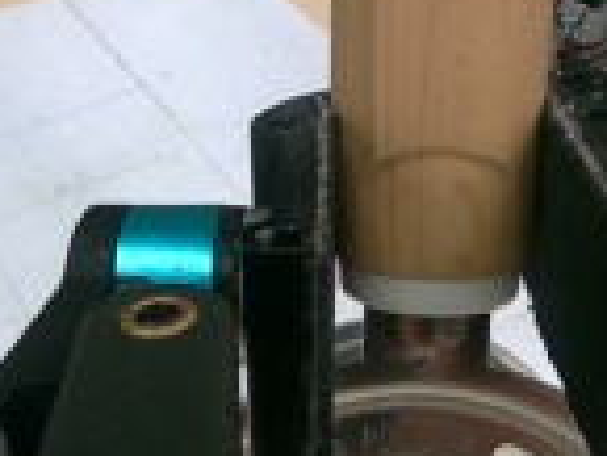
Input: is point [14, 194] behind point [408, 23] depth-wise
Return a boolean.
Output: true
Input: What distance separates point [491, 169] from the camera? No need to be exact.
Output: 0.09 m
Input: depth from camera for point [525, 349]
No need to be exact.
Output: 0.42 m
Input: Point [169, 177] vs point [223, 48], which is nearer the lens?
Output: point [169, 177]
Input: What's the 3D distance point [14, 194] to point [223, 48]? No need to be exact.
Output: 0.17 m
Input: What's the depth of point [311, 85] in this frame? No need to be exact.
Output: 0.57 m
Input: Distance, point [311, 85] to point [408, 23]? No need to be exact.
Output: 0.48 m
